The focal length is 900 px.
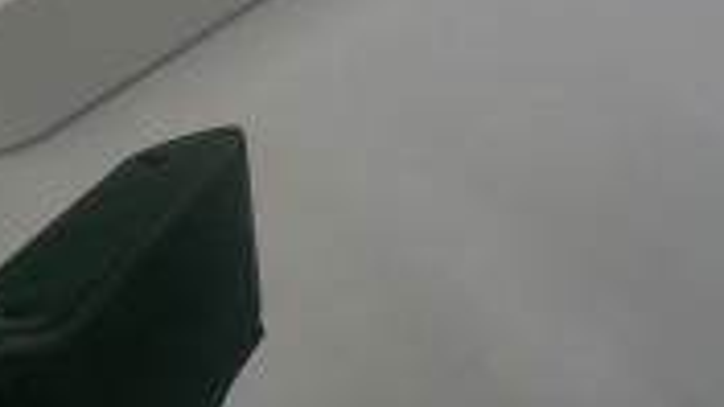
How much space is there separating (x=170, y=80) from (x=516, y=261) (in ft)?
0.302

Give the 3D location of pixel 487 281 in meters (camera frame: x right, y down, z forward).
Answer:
(0.022, 0.013, 0.153)

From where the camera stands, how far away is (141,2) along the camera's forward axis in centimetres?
19.7

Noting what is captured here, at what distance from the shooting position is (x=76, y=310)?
0.230 ft

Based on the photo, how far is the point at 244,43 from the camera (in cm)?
20.6

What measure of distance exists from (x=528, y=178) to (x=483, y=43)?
39 millimetres

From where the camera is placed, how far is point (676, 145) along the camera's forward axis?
0.523 feet

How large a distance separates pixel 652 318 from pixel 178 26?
0.122 metres

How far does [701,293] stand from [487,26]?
0.078m

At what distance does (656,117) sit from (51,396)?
5.03 inches

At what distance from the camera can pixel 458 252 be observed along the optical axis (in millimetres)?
158

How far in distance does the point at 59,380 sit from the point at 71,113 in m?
0.143

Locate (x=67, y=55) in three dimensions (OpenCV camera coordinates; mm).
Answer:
(-59, -31, 194)

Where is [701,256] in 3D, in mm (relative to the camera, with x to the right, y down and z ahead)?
(57, 9, 145)

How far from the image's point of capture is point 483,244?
0.158 meters

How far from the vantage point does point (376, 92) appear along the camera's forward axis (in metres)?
0.187

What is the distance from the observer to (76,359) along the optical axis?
0.227 feet

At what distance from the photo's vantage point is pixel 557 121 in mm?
170
